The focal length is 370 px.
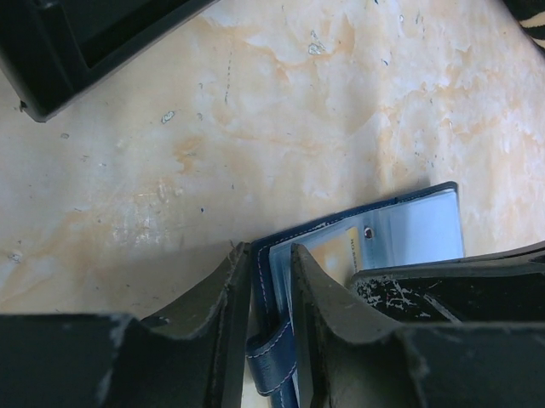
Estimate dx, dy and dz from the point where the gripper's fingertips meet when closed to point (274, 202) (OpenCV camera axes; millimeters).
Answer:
(3, -20, 15)

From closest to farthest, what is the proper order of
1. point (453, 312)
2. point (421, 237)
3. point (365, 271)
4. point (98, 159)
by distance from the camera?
1. point (98, 159)
2. point (453, 312)
3. point (365, 271)
4. point (421, 237)

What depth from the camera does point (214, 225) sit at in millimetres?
145

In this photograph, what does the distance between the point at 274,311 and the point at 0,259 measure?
3.94 inches

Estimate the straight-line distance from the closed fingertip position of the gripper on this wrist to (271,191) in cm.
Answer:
2.9

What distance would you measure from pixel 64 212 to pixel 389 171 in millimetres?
172

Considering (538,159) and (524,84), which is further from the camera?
(538,159)

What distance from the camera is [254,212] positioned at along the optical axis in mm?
157

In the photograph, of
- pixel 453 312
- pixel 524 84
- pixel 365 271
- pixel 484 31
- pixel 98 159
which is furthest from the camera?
pixel 524 84

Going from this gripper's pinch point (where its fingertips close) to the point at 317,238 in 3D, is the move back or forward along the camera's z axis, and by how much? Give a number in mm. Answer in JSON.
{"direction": "forward", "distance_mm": 24}

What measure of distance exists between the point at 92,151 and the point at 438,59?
23.6 cm

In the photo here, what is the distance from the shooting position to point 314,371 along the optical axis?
0.101m

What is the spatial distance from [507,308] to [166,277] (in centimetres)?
12.4

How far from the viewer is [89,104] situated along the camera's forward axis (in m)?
0.117

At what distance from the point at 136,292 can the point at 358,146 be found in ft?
0.439

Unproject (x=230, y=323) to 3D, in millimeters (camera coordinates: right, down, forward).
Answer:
(-13, 37, 112)

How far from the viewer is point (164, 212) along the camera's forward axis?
0.133 m

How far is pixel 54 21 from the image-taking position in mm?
71

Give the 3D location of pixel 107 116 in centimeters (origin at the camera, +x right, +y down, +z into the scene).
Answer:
(-5.4, -2.9, 12.0)

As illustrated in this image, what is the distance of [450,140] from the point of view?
265 mm

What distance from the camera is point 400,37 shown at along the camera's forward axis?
0.225 m

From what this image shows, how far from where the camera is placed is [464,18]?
10.93 inches

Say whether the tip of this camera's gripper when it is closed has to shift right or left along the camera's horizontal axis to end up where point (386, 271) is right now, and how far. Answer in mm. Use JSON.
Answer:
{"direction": "right", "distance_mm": 53}

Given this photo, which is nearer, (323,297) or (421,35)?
(323,297)

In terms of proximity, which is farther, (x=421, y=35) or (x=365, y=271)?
(x=421, y=35)

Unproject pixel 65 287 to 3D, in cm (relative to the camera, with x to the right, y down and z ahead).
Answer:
(-6.4, 2.6, 11.3)

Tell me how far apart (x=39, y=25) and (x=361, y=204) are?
16.6cm
